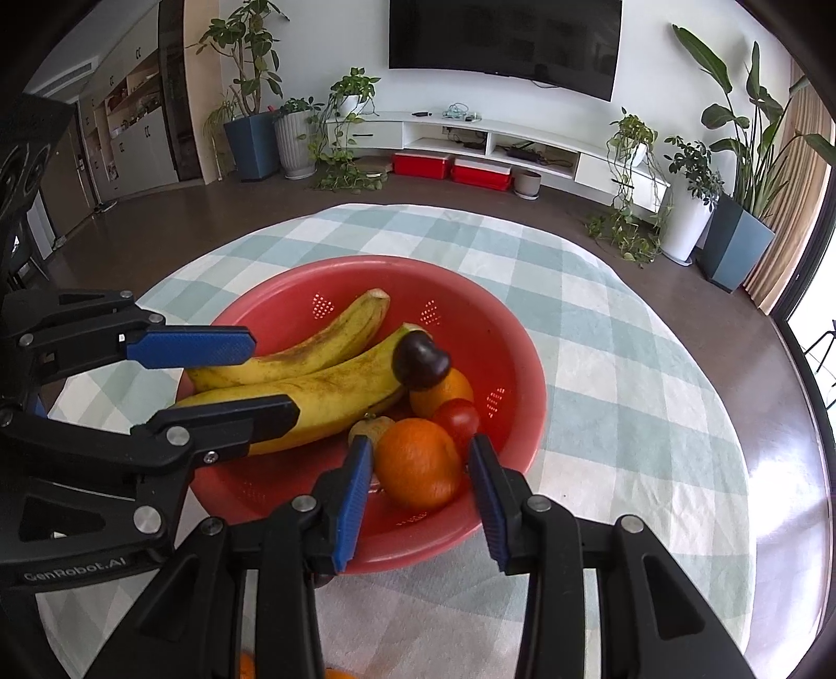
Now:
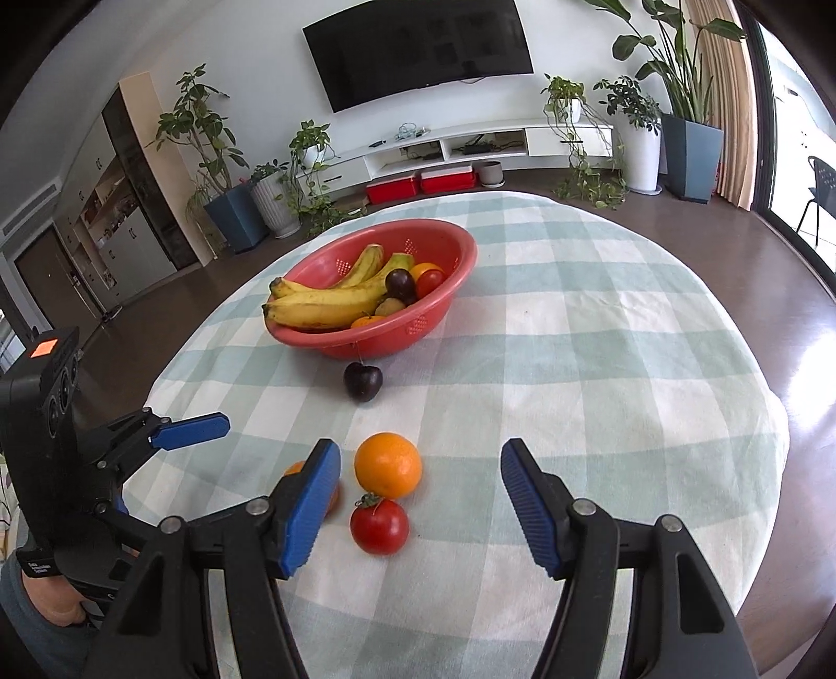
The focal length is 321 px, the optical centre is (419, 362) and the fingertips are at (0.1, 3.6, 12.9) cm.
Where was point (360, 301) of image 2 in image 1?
[329, 420]
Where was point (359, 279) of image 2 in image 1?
[338, 350]
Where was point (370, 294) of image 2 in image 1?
[349, 405]
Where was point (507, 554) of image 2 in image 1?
out of view
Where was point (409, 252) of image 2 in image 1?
[427, 326]
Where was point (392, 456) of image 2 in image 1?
out of view
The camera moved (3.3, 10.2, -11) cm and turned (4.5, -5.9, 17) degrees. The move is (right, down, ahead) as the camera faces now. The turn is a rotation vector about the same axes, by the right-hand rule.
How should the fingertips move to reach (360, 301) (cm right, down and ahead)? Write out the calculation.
Match in image 1: (329, 420)
Lens distortion: small
Without the rotation = (329, 420) rotated by (-4.5, 5.9, -17) degrees = (386, 464)
Shift in y = 464 - 301 = 163 px
Pixels from centre = 464 - 362 = 102 px
Depth = (focal length * move down - pixels from centre * move ahead) / shift = (321 * 10.2 - 102 * (-11)) / 163 = (3274.2 - (-1122)) / 163 = 4396.2 / 163 = 27.0 cm
Right of the camera = (x - centre x) * depth / focal length = (360 - 419) * 27.0 / 321 = -5.0 cm
Down from the camera = (y - centre y) * depth / focal length = (301 - 362) * 27.0 / 321 = -5.1 cm
Offset = (right, down, depth) - fingertips = (-5.0, -5.1, 27.0) - (0.1, 3.6, 12.9) = (-5.1, -8.7, 14.1) cm
Would the fingertips close on that exact spot? no
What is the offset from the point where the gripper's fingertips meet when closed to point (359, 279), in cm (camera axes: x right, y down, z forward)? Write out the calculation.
Match in image 1: (338, 350)
Lens distortion: small
Without the rotation = (338, 350) rotated by (-4.5, 5.9, -17) degrees = (375, 394)
Shift in y = 394 - 279 = 115 px
Pixels from centre = 394 - 362 = 32 px
Depth = (focal length * move down - pixels from centre * move ahead) / shift = (321 * 10.2 - 32 * (-11)) / 115 = (3274.2 - (-352)) / 115 = 3626.2 / 115 = 31.5 cm
Right of the camera: about -6.1 cm
Down from the camera: about -8.4 cm
Offset = (right, down, depth) - fingertips = (-6.1, -8.4, 31.5) - (0.1, 3.6, 12.9) = (-6.2, -12.0, 18.6) cm
Would the fingertips close on that exact spot? no
